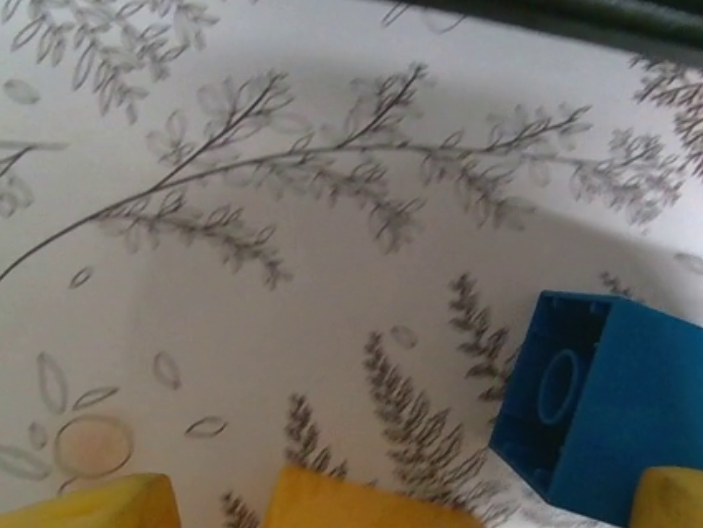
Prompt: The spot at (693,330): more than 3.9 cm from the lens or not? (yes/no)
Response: Yes.

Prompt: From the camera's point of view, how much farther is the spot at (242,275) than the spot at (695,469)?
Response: 2.8 cm.

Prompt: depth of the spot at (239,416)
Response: 11.8 cm.

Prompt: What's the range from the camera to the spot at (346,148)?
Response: 11.9 cm.

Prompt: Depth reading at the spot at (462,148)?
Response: 12.1 cm.

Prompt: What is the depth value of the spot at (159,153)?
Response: 11.8 cm.

